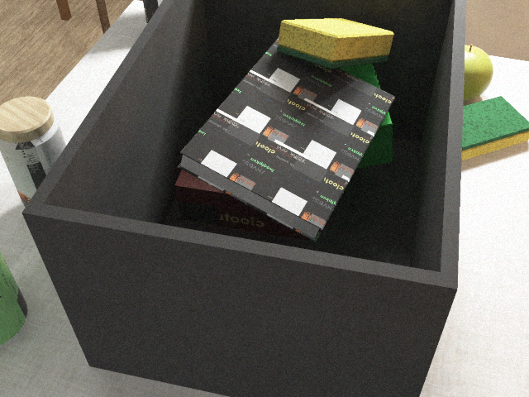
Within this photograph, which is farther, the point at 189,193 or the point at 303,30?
the point at 189,193

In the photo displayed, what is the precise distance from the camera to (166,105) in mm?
671

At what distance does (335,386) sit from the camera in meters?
0.523

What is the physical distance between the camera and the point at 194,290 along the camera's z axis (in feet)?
1.532

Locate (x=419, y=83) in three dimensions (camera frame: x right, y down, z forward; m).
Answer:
(0.184, -0.137, 0.752)

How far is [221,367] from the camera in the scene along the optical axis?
0.545 meters

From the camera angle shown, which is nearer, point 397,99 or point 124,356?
point 124,356

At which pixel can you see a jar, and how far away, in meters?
(29, 142), 0.642 meters

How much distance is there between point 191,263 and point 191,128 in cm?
35.4

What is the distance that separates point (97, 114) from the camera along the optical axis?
0.519 m

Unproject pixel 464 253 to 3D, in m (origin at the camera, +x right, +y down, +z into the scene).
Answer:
(0.220, 0.060, 0.693)

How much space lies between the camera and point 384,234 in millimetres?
709

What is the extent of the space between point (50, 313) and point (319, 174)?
31.9 cm

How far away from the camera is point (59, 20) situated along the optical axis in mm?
2792

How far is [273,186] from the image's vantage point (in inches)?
20.51

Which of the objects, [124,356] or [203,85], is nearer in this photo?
[124,356]

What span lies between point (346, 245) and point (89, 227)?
33.7cm

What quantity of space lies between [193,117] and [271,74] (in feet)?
0.623
